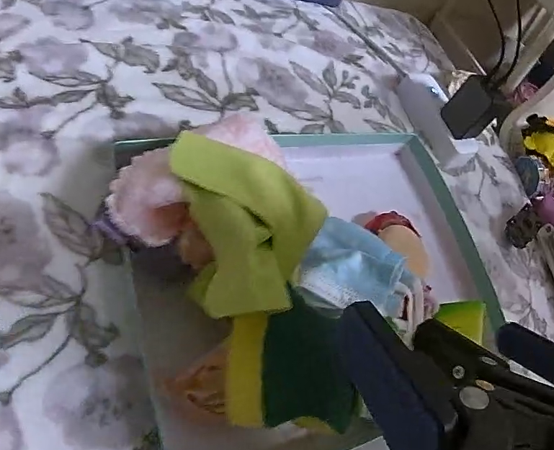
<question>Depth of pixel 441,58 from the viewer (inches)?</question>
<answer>Somewhere near 24 in.</answer>
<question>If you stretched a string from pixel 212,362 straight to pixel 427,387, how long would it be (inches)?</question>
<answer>That's roughly 7 in.</answer>
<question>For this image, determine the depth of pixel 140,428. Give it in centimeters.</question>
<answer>About 23 cm.</answer>
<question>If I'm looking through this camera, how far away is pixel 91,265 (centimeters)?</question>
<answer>About 26 cm.</answer>
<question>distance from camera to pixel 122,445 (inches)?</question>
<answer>That's 9 in.</answer>
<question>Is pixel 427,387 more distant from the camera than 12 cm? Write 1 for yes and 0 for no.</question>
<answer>0</answer>
